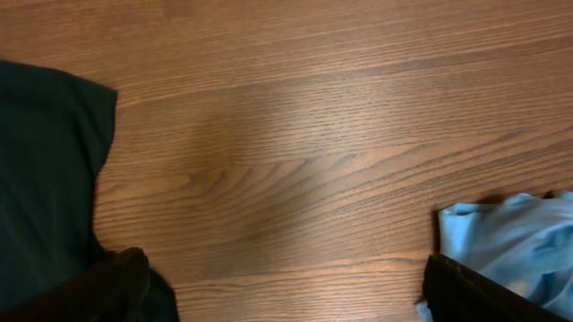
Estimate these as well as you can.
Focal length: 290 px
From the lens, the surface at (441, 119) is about 12.7 inches away.
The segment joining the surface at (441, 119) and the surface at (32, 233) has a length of 18.1 inches.
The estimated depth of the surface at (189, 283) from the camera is 13.0 inches.
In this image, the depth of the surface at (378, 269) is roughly 13.0 inches.
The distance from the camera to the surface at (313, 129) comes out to 12.7 inches.
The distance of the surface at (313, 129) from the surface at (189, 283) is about 8.9 inches.
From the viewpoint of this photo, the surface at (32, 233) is 12.1 inches away.
